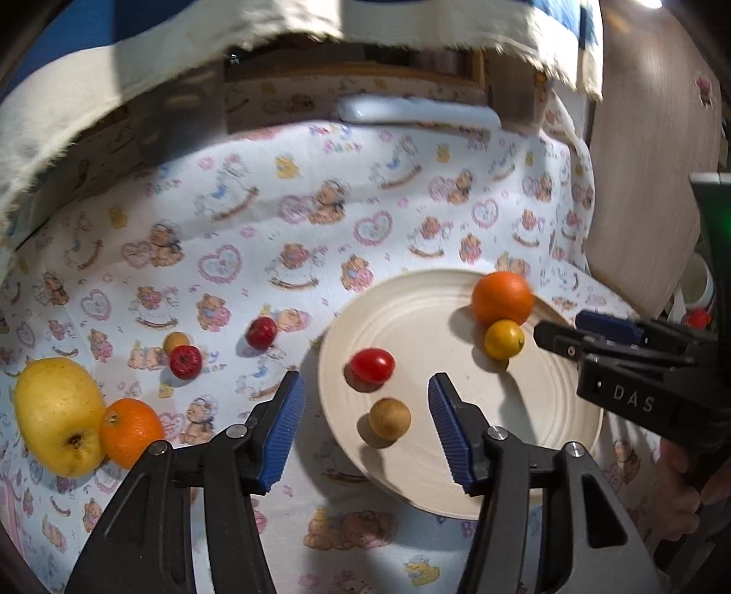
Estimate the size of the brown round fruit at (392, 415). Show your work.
Actual span ≈ 2.3 cm
Edges: (374, 434), (405, 403)
Span in pixels = √((405 − 374)² + (434 − 403)²) = 44 px
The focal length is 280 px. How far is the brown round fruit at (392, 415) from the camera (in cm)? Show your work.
Depth = focal length × actual span / span in pixels = 280 × 2.3 / 44 = 14.6 cm
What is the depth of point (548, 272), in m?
0.319
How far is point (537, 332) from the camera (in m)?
0.154
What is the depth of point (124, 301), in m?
0.173
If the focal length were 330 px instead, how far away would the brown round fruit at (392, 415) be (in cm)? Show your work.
Depth = focal length × actual span / span in pixels = 330 × 2.3 / 44 = 17.2 cm
